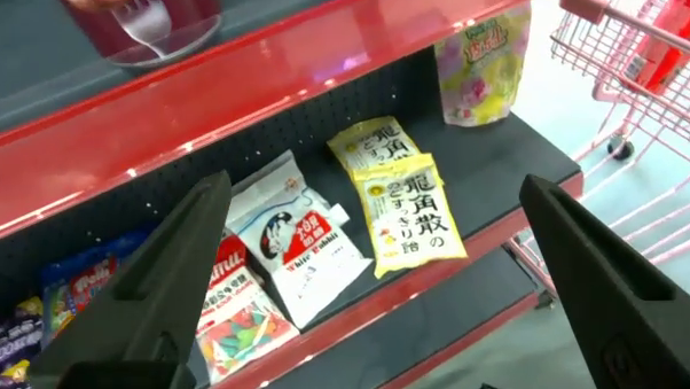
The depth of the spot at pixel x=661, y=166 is 1106 millimeters.
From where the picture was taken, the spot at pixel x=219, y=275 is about 523 millimeters away.
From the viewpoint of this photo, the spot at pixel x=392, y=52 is 219 millimeters away.
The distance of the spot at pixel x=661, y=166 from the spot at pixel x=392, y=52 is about 1271 millimeters.
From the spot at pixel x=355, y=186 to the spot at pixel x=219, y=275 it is 253 millimeters.
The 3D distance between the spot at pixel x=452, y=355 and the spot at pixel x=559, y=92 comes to 967 millimeters.
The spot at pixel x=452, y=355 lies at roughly 881 millimeters from the camera.
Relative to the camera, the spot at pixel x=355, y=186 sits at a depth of 632 millimeters.
